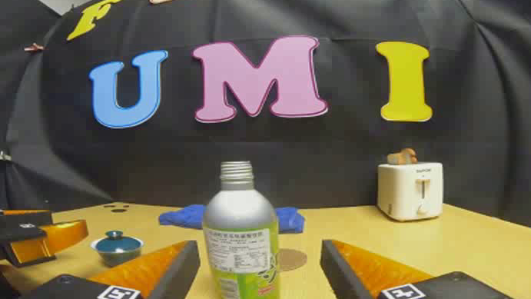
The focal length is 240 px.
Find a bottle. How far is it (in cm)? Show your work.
Location: (239, 212)
Opposite edges: (205, 238), (278, 236)
Size in the image = √((278 − 205)² + (238 − 236)²) = 73 px
Real size ≈ 5.7 cm
Depth = focal length × real size ÷ size in the image = 240 × 5.7 ÷ 73 = 18.7 cm
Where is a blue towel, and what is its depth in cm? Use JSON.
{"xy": [184, 218], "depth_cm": 56.6}
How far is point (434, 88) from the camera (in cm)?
56.1
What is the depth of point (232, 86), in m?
0.652
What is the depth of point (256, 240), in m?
0.175
